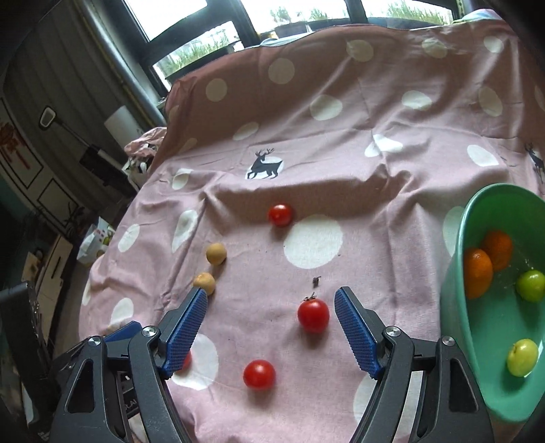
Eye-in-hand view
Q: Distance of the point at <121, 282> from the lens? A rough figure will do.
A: 30 centimetres
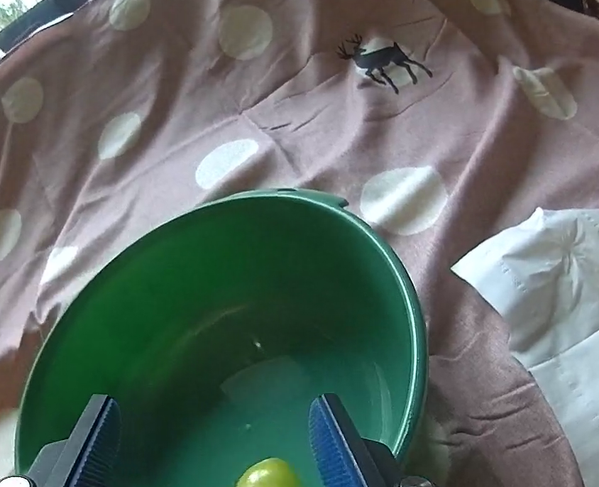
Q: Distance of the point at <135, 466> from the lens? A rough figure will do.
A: 22 centimetres
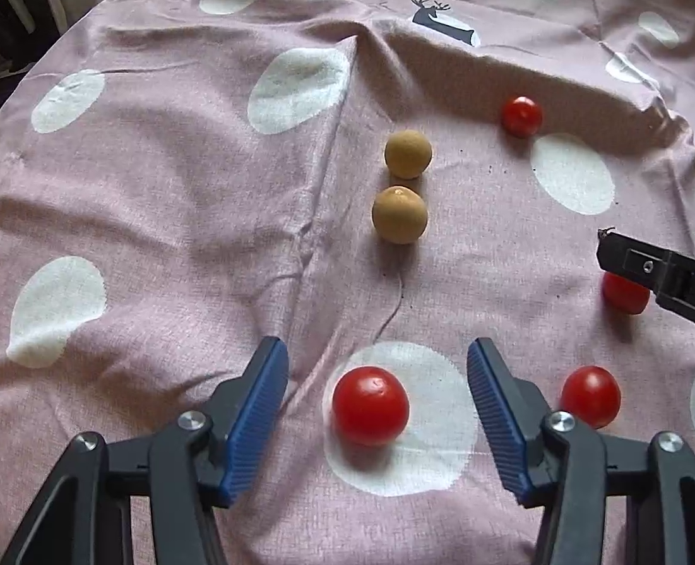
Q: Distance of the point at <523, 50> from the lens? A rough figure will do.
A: 27 centimetres
